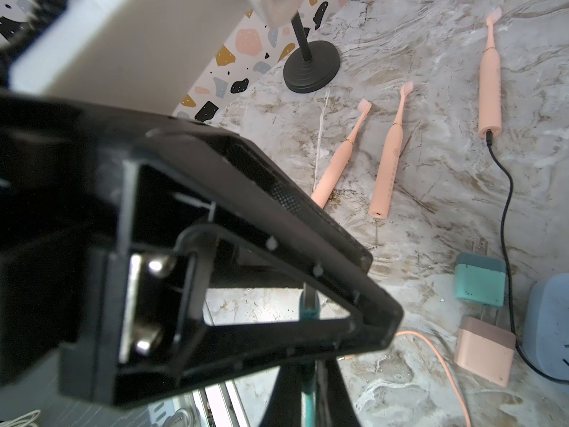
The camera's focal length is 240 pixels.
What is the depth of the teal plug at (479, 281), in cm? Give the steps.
Real size ≈ 4.5 cm
Edges: (476, 302), (484, 256)
Size in the image = √((484 − 476)² + (302 − 256)²) = 47 px
Distance from the camera = focal length × real size / size in the image = 240 × 4.5 / 47 = 23.0 cm
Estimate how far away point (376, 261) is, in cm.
30.7
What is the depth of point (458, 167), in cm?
31.7
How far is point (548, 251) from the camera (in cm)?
25.7
